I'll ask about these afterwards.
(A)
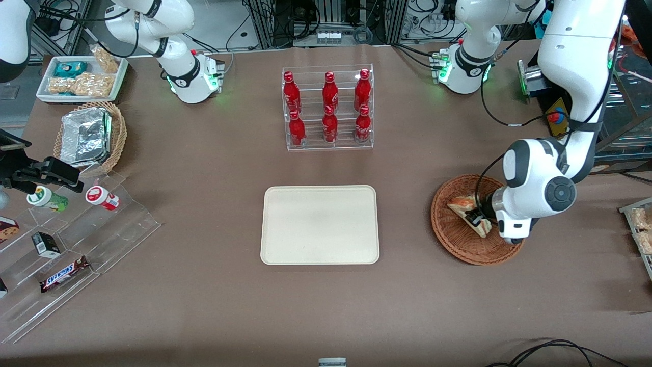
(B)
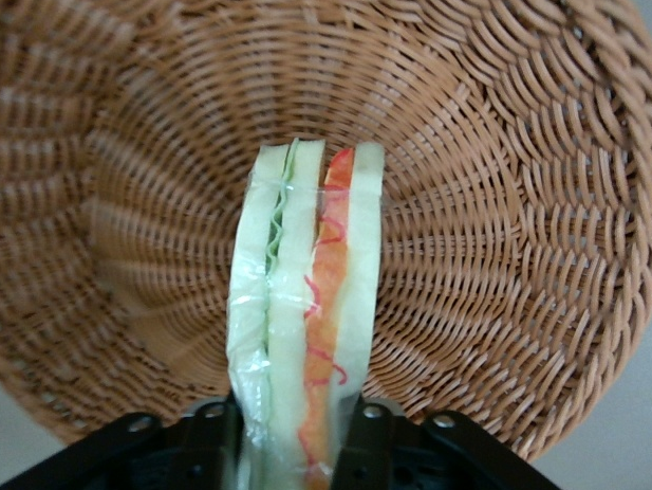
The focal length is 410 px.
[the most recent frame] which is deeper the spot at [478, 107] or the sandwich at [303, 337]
The spot at [478, 107]
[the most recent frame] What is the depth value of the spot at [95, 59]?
0.17 m
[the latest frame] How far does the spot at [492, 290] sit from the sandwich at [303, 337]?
0.12 m
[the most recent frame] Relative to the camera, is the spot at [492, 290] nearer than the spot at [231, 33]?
No
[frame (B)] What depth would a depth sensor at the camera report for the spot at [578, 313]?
0.18 m
